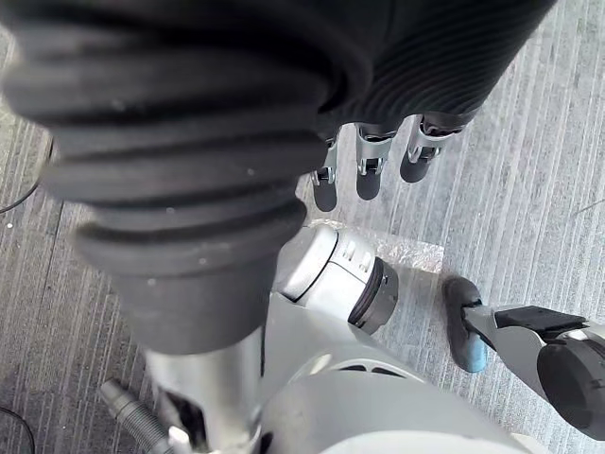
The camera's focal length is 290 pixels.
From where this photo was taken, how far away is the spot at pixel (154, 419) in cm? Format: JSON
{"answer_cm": 52.0}
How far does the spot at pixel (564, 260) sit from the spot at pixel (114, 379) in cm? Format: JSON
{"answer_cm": 91.7}
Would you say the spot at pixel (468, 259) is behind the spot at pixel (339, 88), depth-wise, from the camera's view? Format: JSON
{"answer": true}
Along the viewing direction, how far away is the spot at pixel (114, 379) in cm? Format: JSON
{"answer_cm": 53.4}
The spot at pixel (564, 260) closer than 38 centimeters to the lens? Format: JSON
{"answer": false}
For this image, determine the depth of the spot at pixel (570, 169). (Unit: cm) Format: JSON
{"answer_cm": 58.1}
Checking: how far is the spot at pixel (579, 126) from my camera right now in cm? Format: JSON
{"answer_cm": 57.7}
